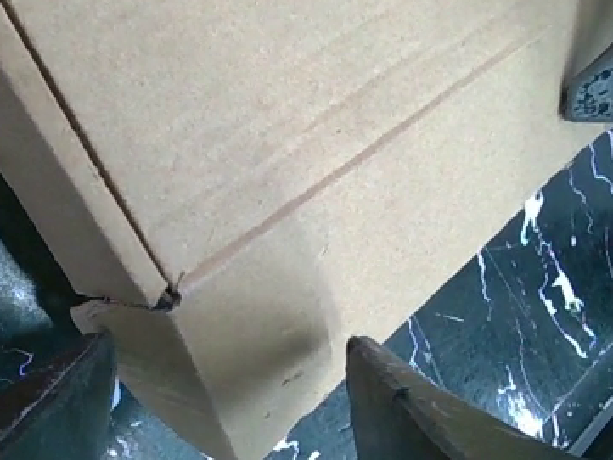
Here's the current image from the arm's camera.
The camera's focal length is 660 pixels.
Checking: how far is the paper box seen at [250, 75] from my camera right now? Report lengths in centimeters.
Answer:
It's 13.4 cm away.
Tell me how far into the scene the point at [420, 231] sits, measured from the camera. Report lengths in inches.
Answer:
I'd say 6.7 in.
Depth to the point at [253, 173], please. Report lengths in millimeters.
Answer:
134 mm, roughly.
